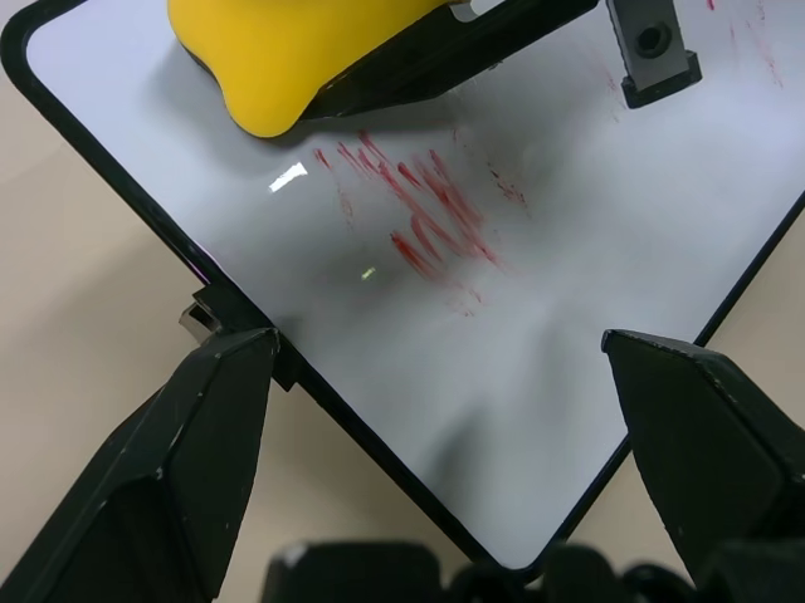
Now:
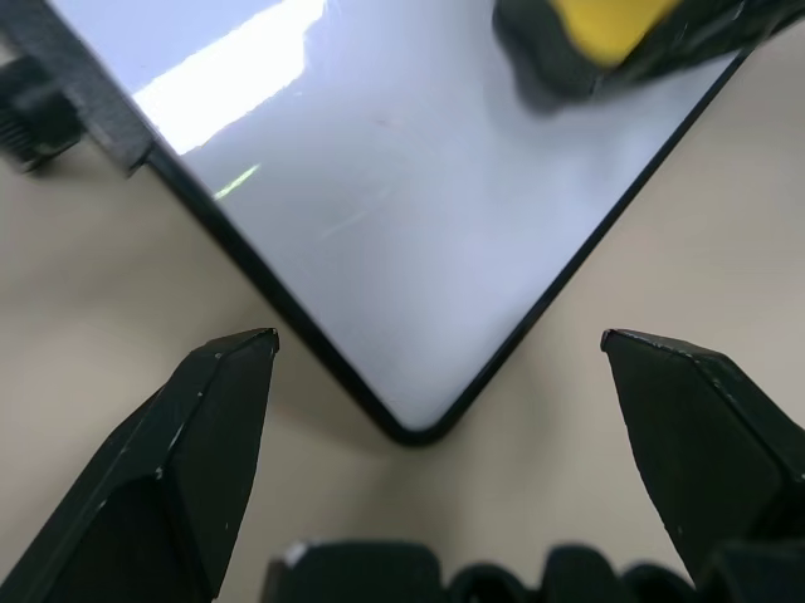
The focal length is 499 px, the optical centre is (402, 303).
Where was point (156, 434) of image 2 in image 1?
on the gripper
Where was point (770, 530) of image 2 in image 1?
on the gripper
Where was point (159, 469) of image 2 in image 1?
on the gripper
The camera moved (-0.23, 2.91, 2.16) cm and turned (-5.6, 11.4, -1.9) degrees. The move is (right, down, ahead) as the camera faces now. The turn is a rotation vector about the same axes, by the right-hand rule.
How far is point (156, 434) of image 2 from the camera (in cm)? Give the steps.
Same point in image 1: it moves with the camera, so can't triangulate
Depth ≈ 6.2 cm
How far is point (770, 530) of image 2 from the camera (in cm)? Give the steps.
Same point in image 1: it moves with the camera, so can't triangulate
Depth ≈ 6.1 cm
